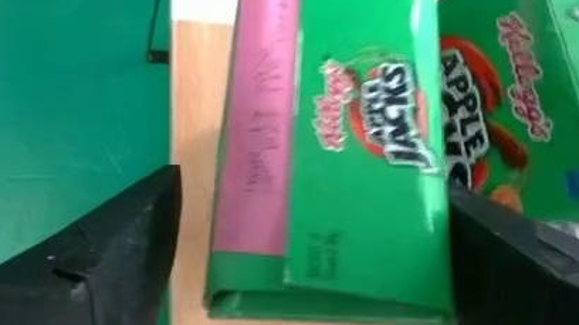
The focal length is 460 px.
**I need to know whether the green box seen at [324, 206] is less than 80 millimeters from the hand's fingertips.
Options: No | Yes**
Yes

